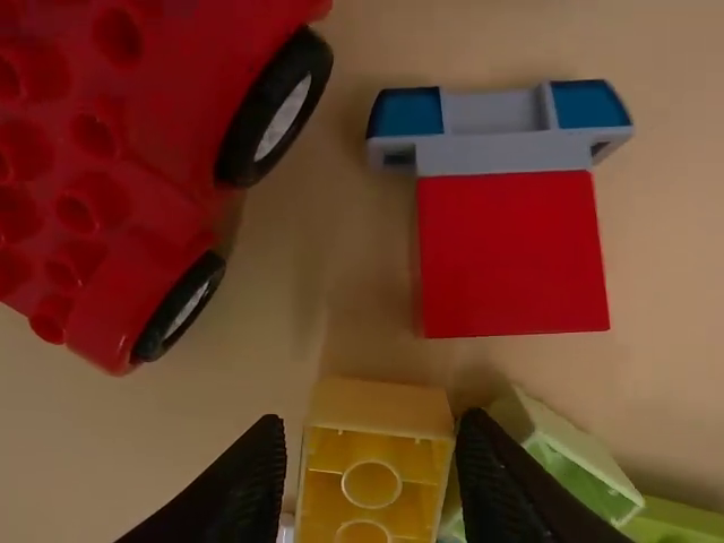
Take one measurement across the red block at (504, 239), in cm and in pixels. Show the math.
Actual size ≈ 4.8 cm
Edges: (498, 89), (508, 335)
Size in pixels = √((508 − 498)² + (335 − 89)²) = 246 px
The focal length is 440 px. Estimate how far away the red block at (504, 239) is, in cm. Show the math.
Depth = focal length × actual size ÷ size in pixels = 440 × 4.8 ÷ 246 = 8.6 cm
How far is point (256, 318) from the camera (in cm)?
11.1
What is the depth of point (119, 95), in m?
0.066
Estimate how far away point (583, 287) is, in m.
0.079
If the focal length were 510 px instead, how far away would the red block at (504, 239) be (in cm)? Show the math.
Depth = focal length × actual size ÷ size in pixels = 510 × 4.8 ÷ 246 = 10.0 cm
